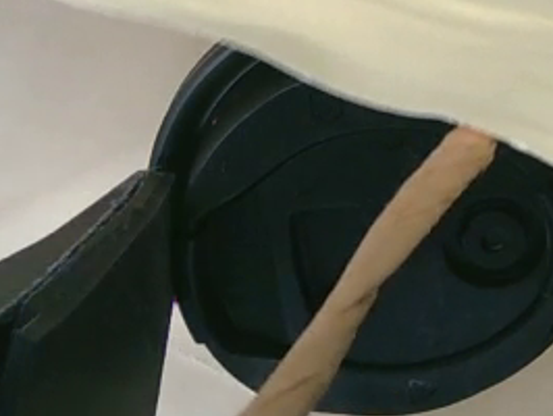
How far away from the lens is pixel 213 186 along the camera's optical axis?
0.470ft

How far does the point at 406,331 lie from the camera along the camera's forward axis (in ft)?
0.499

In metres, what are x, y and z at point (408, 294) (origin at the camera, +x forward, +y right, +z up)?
(0.148, 0.024, -0.015)

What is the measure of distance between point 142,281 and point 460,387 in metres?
0.064

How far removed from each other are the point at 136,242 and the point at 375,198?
0.136ft

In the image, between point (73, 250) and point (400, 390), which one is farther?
point (400, 390)

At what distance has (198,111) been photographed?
0.144m

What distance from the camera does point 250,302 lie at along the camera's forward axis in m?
0.154

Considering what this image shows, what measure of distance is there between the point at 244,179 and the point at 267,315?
0.091 ft

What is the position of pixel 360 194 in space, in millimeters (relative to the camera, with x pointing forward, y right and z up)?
(141, 15, 2)

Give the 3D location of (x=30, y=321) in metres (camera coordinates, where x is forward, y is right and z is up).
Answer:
(0.092, -0.025, -0.011)

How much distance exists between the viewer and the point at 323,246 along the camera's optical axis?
0.483ft

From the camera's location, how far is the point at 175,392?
30.8 centimetres

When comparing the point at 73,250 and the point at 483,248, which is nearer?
the point at 73,250

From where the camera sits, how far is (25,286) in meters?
0.099

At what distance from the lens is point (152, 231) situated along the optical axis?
13.2 cm

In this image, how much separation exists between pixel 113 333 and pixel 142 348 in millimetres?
14

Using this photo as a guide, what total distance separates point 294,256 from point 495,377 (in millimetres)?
44

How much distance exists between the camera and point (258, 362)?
15.8cm
